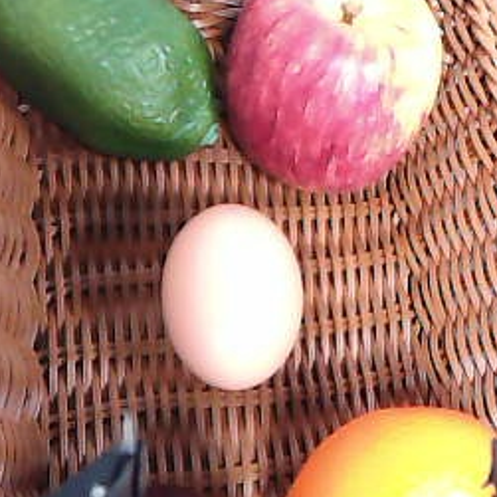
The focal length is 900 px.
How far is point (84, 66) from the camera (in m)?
0.271
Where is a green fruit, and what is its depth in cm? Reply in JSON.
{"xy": [84, 36], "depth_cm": 27.0}
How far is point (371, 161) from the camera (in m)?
0.293
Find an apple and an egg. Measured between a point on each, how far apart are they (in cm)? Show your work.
Apple: pixel (333, 60), depth ~ 26.9 cm
Egg: pixel (232, 274), depth ~ 26.7 cm
Gap across the image ~ 7.1 cm
Depth gap = 26.9 - 26.7 = 0.2 cm
Distance = sqrt(gap across the image**2 + depth gap**2) = sqrt(7.1**2 + 0.2**2) = 7.1 cm
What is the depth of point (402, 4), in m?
0.288
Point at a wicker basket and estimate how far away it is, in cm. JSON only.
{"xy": [444, 294], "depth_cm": 31.3}
